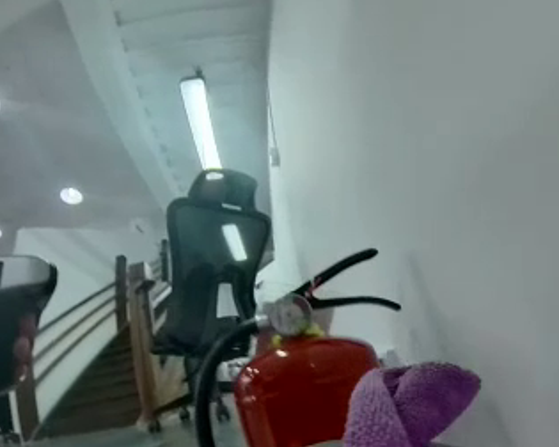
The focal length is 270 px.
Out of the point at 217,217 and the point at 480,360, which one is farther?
the point at 217,217

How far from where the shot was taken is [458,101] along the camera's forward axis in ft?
0.560

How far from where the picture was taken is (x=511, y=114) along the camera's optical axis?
122 mm

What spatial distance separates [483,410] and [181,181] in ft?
11.824

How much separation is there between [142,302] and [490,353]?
4.965 feet

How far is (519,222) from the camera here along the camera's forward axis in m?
0.117

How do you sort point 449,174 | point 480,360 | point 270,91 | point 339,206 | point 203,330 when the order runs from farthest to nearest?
point 270,91
point 203,330
point 339,206
point 449,174
point 480,360

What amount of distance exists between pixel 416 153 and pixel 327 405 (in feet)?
0.754

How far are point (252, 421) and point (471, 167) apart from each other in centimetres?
24.9

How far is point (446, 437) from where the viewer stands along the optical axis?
180mm

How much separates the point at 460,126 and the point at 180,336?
4.069 ft

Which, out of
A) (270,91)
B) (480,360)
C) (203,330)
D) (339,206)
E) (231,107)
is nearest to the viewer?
(480,360)

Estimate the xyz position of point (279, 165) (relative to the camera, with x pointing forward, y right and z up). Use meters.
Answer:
(1.640, -0.006, 0.326)

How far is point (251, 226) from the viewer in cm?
138.8

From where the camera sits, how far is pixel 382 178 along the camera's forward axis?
31.0 centimetres

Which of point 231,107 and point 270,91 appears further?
point 231,107

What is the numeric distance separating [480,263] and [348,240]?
12.27 inches

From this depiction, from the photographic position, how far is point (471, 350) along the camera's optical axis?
154 mm

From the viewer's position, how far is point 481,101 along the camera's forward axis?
0.147 m

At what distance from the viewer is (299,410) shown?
16.3 centimetres

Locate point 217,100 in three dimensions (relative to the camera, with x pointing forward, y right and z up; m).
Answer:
(2.638, -0.601, 1.117)

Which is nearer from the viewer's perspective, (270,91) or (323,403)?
(323,403)

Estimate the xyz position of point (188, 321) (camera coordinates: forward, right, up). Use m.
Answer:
(1.168, -0.408, -0.395)
